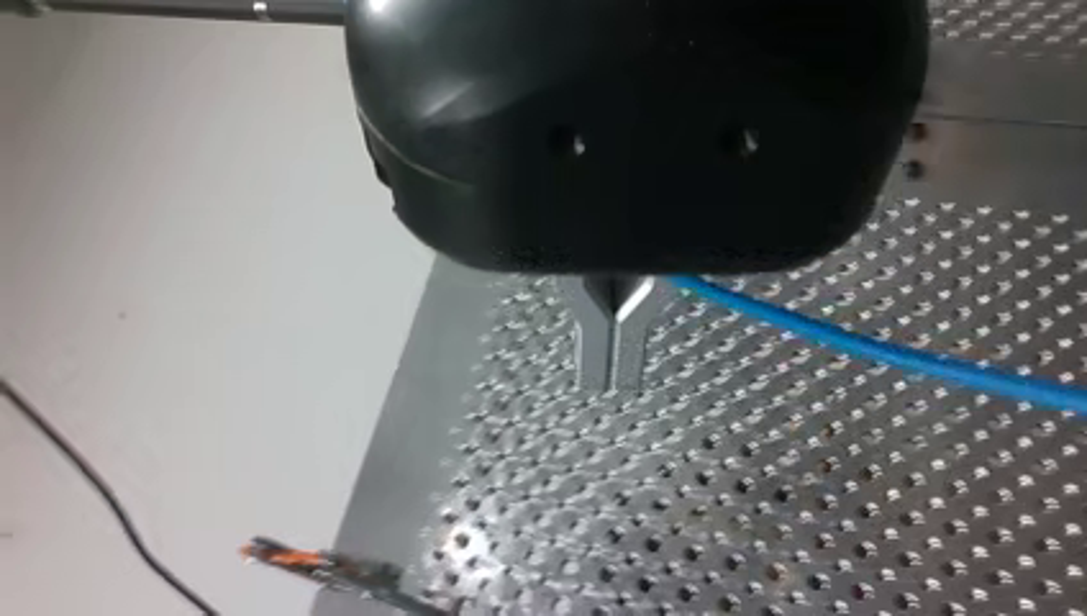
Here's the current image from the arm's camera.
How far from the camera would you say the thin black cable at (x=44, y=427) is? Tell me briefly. 50.7 centimetres.
